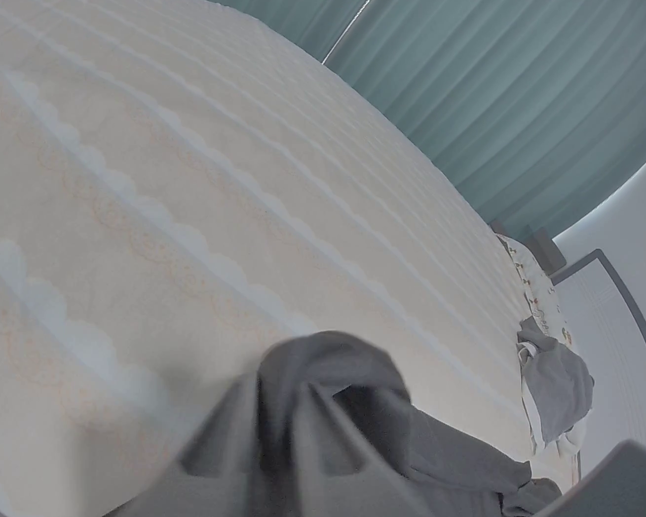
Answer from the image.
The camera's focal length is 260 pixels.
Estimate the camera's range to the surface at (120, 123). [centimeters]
13.2 cm
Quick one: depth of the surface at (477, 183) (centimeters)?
134.9 cm
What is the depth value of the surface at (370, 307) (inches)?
8.2 in
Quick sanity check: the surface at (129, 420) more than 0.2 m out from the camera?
nope
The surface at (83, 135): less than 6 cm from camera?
nope
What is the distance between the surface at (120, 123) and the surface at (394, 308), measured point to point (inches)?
10.6 in
